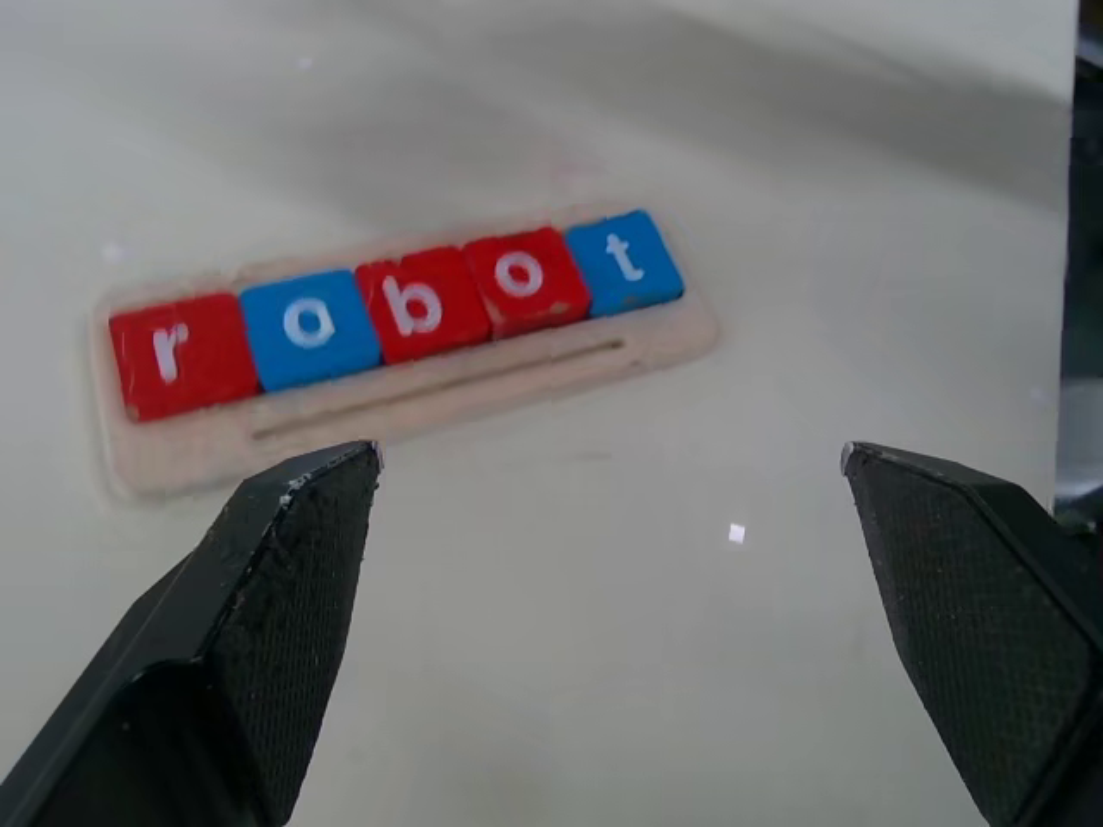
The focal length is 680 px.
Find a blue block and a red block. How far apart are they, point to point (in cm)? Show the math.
Blue block: pixel (312, 335), depth ≈ 17.2 cm
Red block: pixel (181, 352), depth ≈ 16.4 cm
Offset in the image plane ≈ 3.0 cm
Depth offset = 17.2 − 16.4 = 0.8 cm
Distance = √(offset in the image plane² + depth offset²) = √(3.0² + 0.8²) = 3.1 cm
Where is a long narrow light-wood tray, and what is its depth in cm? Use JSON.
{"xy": [388, 404], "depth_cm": 17.4}
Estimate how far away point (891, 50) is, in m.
0.285
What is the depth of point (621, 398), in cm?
19.1
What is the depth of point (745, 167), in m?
0.236
